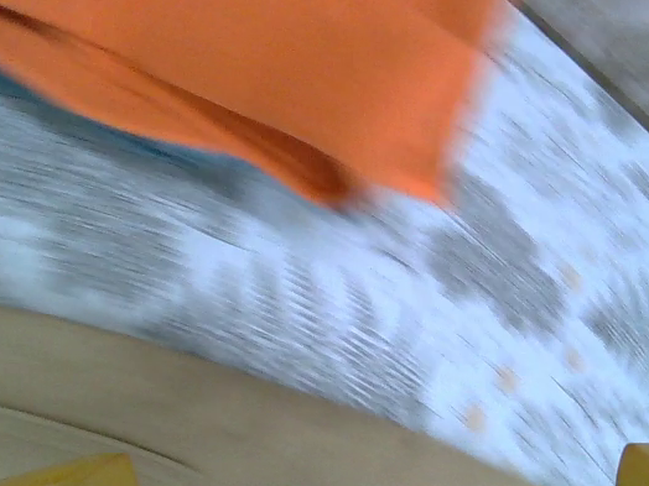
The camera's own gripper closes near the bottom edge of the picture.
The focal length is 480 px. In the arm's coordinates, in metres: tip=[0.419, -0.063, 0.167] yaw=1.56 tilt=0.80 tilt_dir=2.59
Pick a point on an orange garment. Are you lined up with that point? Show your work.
Orange garment: pixel (275, 84)
Spot straight below the gripper: (223, 430)
Offset right in the image ≈ -0.008 m (measured in the arm's xy plane; from this camera angle, the point appears right of the landing spot)
Offset up in the image ≈ 0.114 m
Image right, in the arm's axes = (cos(yaw), sin(yaw)) = (cos(1.56), sin(1.56)) = (0.011, 1.000)
Image up, in the arm's axes = (-sin(yaw), cos(yaw)) = (-1.000, 0.011)
Move = offset right × image right + offset up × image up = -0.008 × (0.011, 1.000) + 0.114 × (-1.000, 0.011) = (-0.114, -0.007) m
New position = tip + move = (0.419, -0.063) + (-0.114, -0.007) = (0.305, -0.070) m
Length of the move = √((-0.114)² + (-0.007)²) = 0.114 m
Lined up (within 0.02 m)? 0.114 ≥ 0.02, so no
